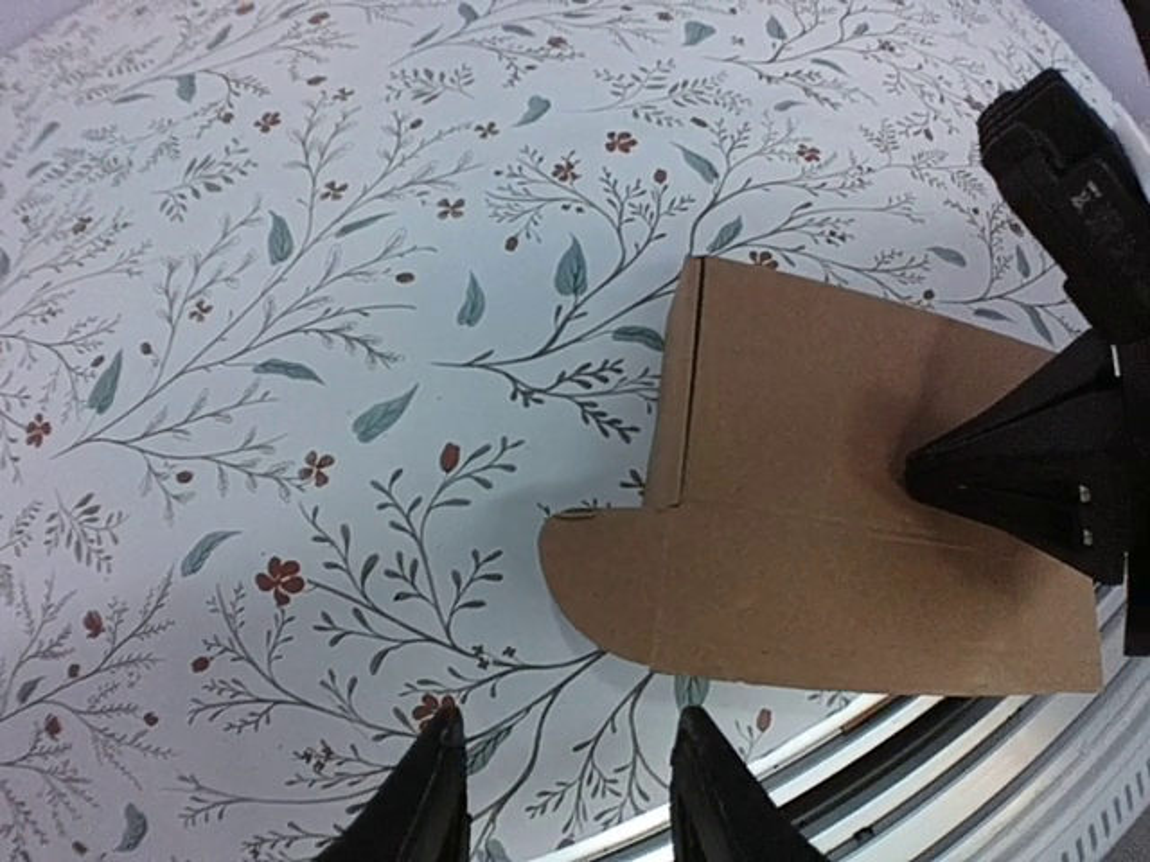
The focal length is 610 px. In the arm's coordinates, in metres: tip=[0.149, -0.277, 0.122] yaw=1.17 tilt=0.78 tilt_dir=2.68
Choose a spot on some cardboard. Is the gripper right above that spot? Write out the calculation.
Cardboard: pixel (777, 561)
Where the gripper would land: (548, 682)
Error right in the image ~ 0.064 m
Error up in the image ~ 0.037 m
Image right, in the arm's axes = (cos(yaw), sin(yaw)) = (cos(1.17), sin(1.17)) = (0.390, 0.921)
Image up, in the arm's axes = (-sin(yaw), cos(yaw)) = (-0.921, 0.390)
Move = error right * image right + error up * image up = 0.064 * (0.390, 0.921) + 0.037 * (-0.921, 0.390) = (-0.009, 0.073) m
Target = tip + move = (0.149, -0.277) + (-0.009, 0.073) = (0.140, -0.204) m
Distance to move = sqrt((-0.009)**2 + 0.073**2) = 0.074 m
Lined up (within 0.02 m)? 0.074 >= 0.02, so no
